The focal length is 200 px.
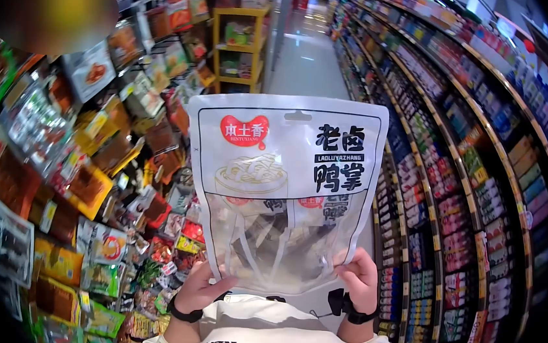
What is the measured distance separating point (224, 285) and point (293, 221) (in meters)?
0.14

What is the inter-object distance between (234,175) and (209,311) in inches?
16.29

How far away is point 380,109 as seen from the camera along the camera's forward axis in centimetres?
17.6

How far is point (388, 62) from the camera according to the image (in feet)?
5.13

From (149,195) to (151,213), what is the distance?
0.443 feet

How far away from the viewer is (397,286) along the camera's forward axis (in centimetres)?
100.7

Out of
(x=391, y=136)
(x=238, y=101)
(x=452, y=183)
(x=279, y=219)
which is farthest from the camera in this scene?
(x=391, y=136)

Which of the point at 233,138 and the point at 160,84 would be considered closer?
the point at 233,138

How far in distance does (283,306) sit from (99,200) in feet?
2.35

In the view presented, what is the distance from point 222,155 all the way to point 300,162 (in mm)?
69

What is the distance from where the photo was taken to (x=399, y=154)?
138.5 cm

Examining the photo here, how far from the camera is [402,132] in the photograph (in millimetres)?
1382

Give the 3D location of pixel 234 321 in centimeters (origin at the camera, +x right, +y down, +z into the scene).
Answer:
(-7.5, 29.0, 29.8)

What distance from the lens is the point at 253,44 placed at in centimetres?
119.5

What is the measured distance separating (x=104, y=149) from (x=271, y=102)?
2.300ft

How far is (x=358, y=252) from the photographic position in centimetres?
24.2

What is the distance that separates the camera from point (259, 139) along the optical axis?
168mm

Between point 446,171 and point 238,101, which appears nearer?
point 238,101

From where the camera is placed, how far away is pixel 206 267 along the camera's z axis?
23.2 cm

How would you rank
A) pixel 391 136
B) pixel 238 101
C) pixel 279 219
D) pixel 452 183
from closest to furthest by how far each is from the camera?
pixel 238 101 → pixel 279 219 → pixel 452 183 → pixel 391 136

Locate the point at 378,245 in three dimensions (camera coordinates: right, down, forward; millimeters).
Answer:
(851, 623, 1394)

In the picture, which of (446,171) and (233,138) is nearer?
(233,138)

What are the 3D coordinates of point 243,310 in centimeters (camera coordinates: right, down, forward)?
(-6.8, 31.6, 36.8)
